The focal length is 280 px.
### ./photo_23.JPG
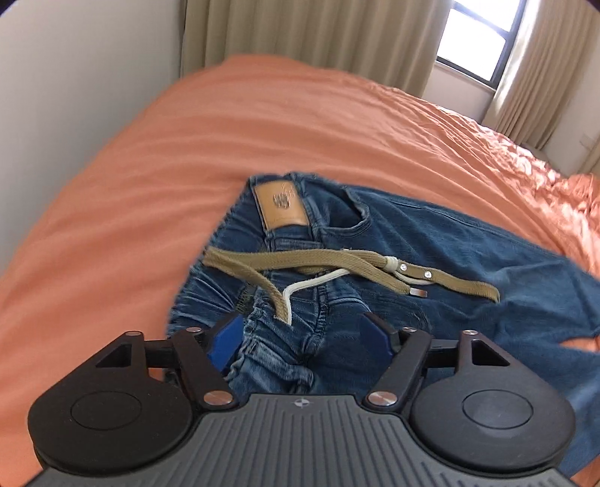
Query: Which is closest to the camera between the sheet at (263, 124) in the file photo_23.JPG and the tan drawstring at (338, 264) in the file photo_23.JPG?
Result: tan drawstring
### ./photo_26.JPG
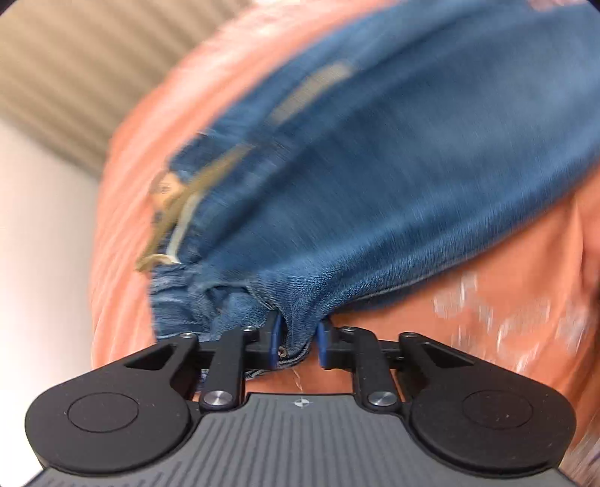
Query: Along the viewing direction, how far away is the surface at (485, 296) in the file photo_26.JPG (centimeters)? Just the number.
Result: 14.0
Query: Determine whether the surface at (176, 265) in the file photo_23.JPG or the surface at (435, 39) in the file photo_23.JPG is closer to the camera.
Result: surface at (176, 265) in the file photo_23.JPG
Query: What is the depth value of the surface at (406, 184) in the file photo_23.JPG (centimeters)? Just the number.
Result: 43.3
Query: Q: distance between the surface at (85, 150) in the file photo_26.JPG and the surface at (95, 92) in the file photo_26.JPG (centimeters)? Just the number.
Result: 38.8
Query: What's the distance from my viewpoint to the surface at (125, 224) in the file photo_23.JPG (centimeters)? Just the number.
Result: 26.0
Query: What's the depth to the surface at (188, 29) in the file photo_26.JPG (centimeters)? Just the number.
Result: 111.6
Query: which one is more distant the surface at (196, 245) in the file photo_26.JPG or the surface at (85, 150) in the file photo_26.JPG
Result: surface at (85, 150) in the file photo_26.JPG
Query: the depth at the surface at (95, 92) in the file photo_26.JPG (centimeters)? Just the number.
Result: 110.3
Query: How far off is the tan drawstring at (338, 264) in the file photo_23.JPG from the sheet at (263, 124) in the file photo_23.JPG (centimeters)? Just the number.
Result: 32.0
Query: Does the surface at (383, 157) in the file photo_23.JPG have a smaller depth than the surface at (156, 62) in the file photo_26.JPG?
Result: yes
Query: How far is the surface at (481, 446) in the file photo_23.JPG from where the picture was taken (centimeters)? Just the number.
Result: 3.8
